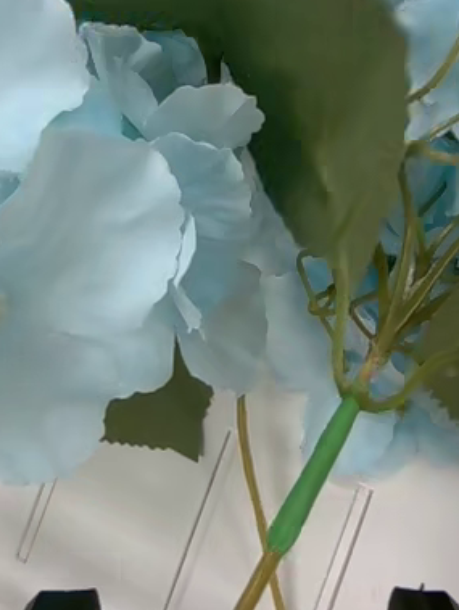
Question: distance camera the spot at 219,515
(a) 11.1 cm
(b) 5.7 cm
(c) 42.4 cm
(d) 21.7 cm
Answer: d

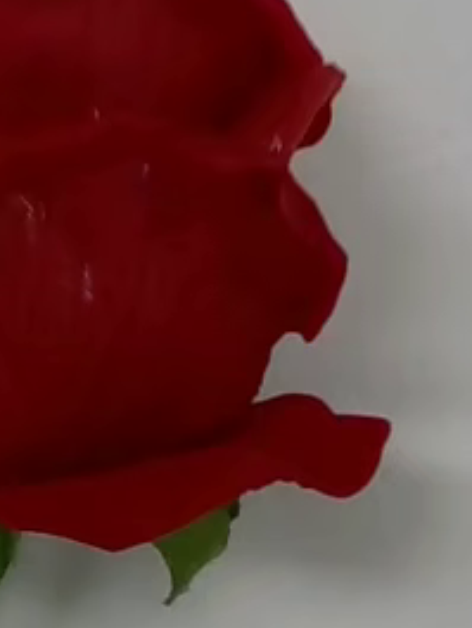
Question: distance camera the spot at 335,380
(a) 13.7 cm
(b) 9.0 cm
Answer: a

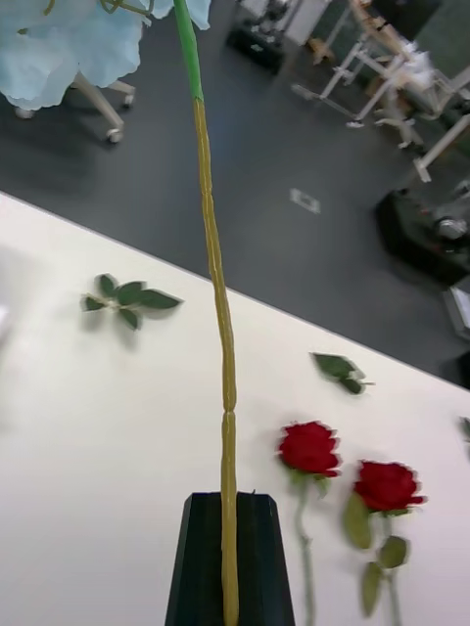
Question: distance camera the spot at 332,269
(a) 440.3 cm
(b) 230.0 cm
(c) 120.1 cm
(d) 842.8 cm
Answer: b

